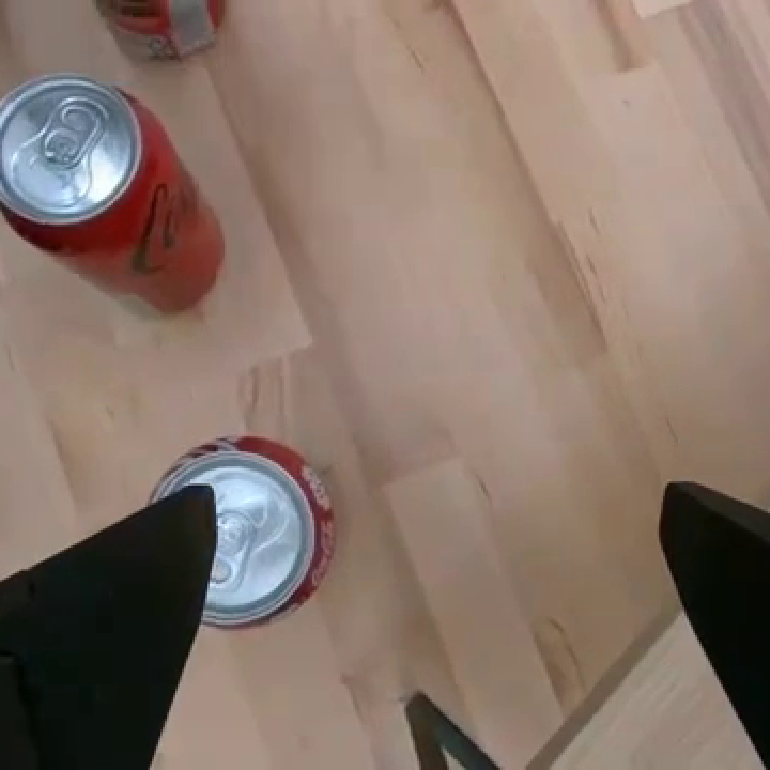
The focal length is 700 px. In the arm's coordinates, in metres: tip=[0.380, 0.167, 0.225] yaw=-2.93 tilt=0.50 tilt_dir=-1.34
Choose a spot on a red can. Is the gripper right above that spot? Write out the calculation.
Red can: at (146, 31)
Where the gripper would land: (406, 495)
Offset right in the image ≈ -0.131 m
Offset up in the image ≈ 0.229 m
Image right, in the arm's axes = (cos(yaw), sin(yaw)) = (cos(-2.93), sin(-2.93)) = (-0.978, -0.210)
Image up, in the arm's axes = (-sin(yaw), cos(yaw)) = (0.210, -0.978)
Move = offset right × image right + offset up × image up = -0.131 × (-0.978, -0.210) + 0.229 × (0.210, -0.978) = (0.176, -0.196) m
Goal = tip + move = (0.380, 0.167) + (0.176, -0.196) = (0.556, -0.029) m
Distance to move = √(0.176² + (-0.196)²) = 0.263 m
Lined up (within 0.02 m)? 0.263 ≥ 0.02, so no
